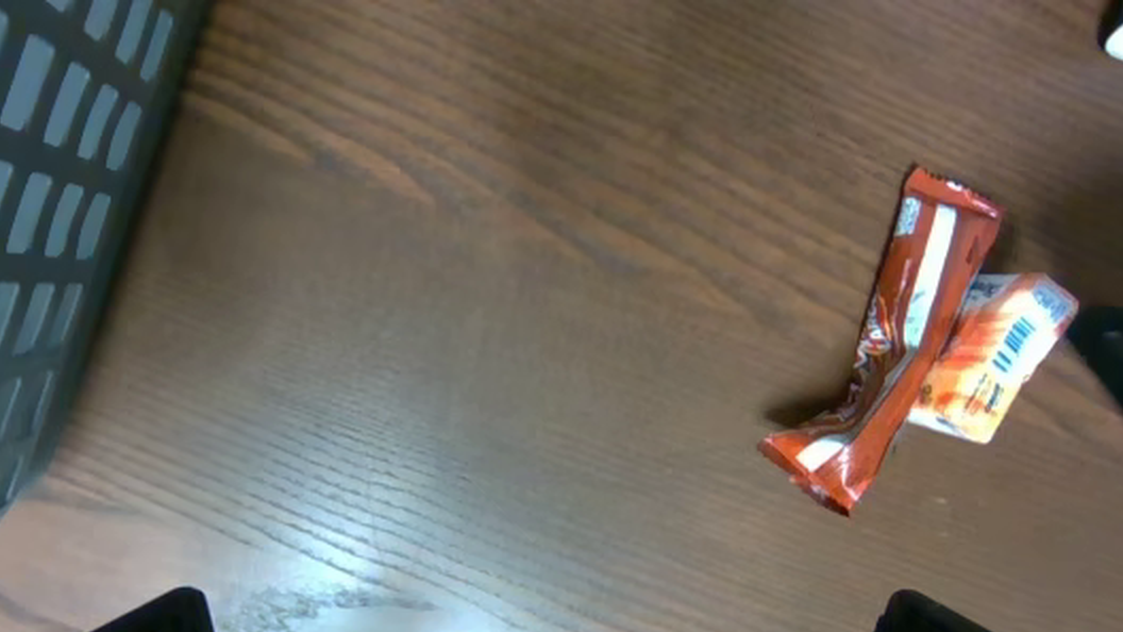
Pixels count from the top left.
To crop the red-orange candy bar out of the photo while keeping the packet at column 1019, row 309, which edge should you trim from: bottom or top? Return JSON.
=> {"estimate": "bottom"}
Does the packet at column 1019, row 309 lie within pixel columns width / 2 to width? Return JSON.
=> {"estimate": "yes"}
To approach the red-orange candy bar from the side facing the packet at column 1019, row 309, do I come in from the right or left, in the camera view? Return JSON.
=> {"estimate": "right"}
